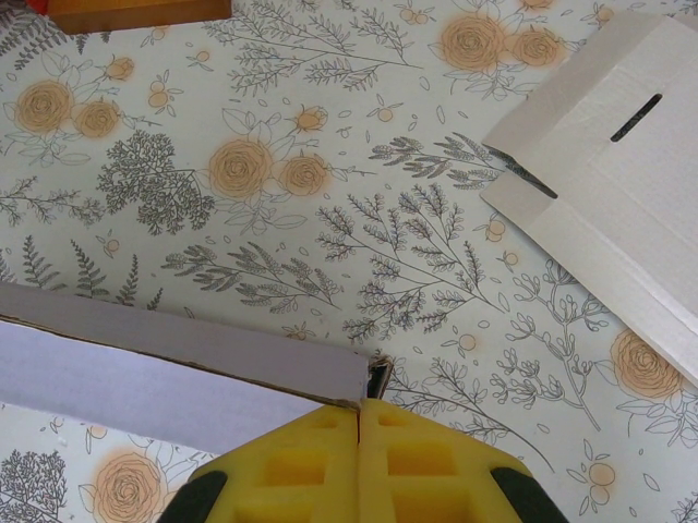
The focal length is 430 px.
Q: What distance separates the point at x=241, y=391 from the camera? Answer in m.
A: 0.098 meters.
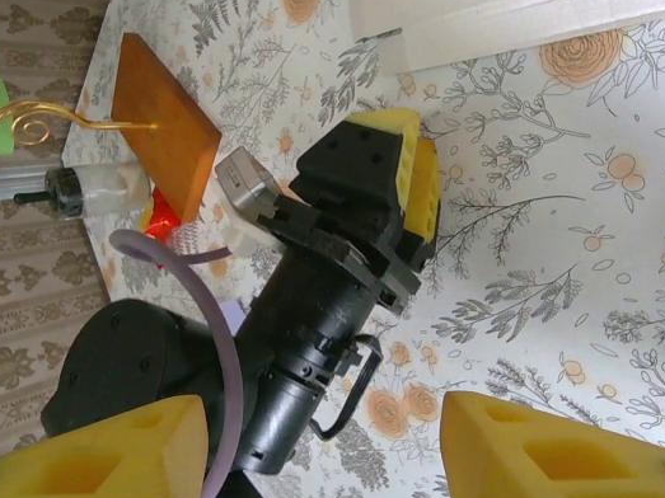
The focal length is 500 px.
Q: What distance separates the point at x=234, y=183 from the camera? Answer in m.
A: 0.299 meters.
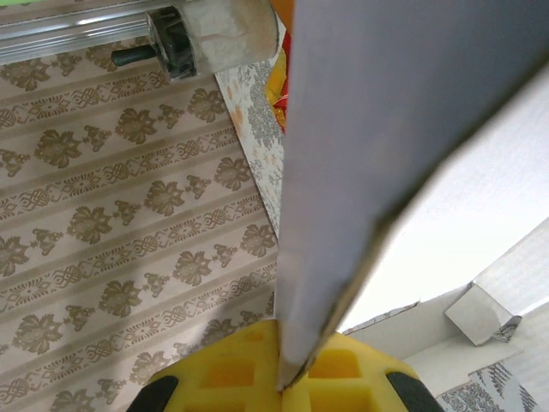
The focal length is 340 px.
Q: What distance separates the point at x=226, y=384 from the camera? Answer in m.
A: 0.065 meters.
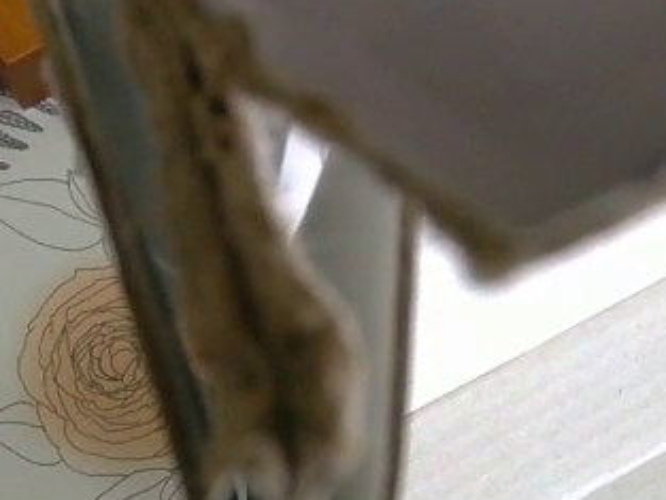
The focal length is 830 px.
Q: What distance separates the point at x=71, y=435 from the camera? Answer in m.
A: 0.148 meters.
